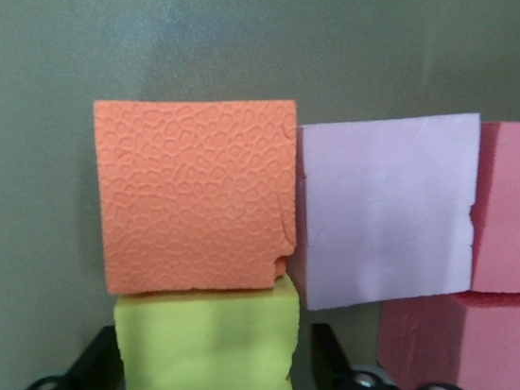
> What's the straight-line gap from fingertip to the yellow-green cube located at 209,359?
[A] 7.3cm
[B] 2.7cm
[C] 4.5cm
[C]
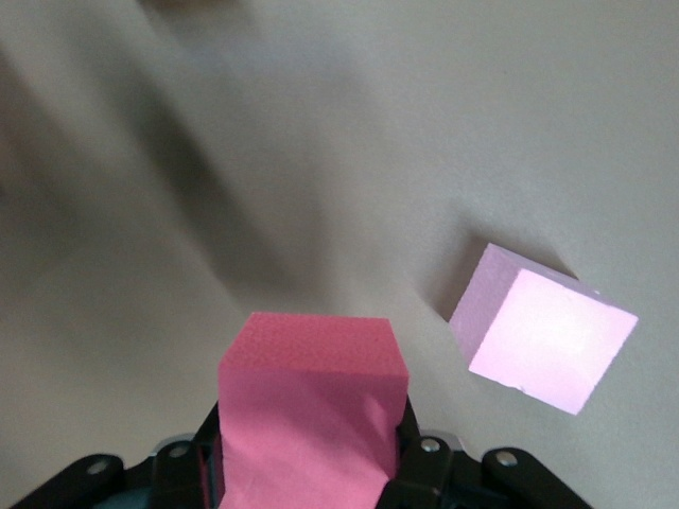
> What's the straight-line gap from fingertip to the pink cube located at 313,403?
[A] 4.4cm
[B] 9.8cm
[C] 47.1cm
[D] 21.4cm
[A]
